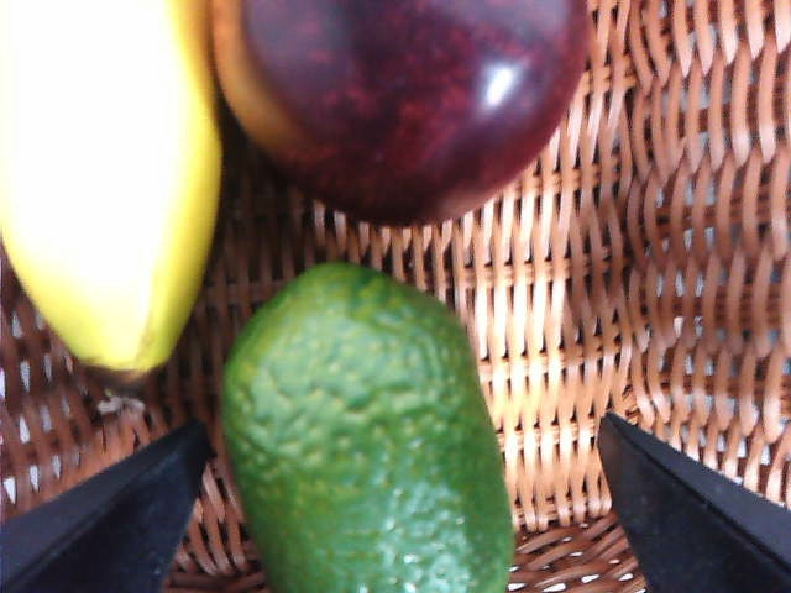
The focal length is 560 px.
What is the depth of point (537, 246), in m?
0.150
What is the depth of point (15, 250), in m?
0.099
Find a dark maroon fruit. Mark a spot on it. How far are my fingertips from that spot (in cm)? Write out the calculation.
Where the fingertips would meet: at (409, 432), depth ≈ 12.3 cm
Dark maroon fruit: at (399, 110), depth ≈ 8.6 cm
Forward = object depth − fingertip depth = 8.6 − 12.3 = -3.7 cm
Right of the fingertips ≈ -0.2 cm
Down from the fingertips ≈ -5.8 cm
Straight-line distance = √(forward² + right² + down²) = √((-3.7)² + (-0.2)² + (-5.8)²) = 6.9 cm
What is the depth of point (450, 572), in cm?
9.6
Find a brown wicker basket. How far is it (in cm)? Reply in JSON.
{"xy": [622, 281], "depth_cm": 15.3}
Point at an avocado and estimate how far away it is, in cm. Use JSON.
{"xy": [361, 439], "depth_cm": 9.0}
